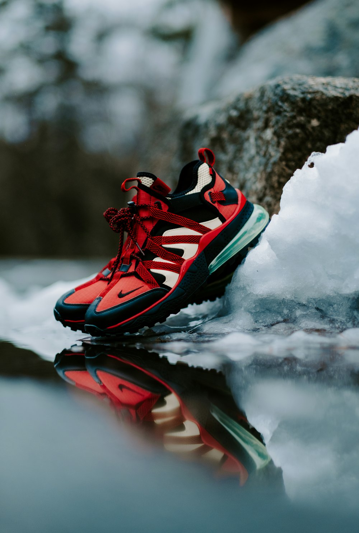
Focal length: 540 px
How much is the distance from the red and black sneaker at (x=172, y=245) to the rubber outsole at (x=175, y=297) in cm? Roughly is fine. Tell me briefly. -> roughly 7 cm
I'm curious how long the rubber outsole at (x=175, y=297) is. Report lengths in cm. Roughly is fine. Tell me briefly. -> Roughly 26 cm.
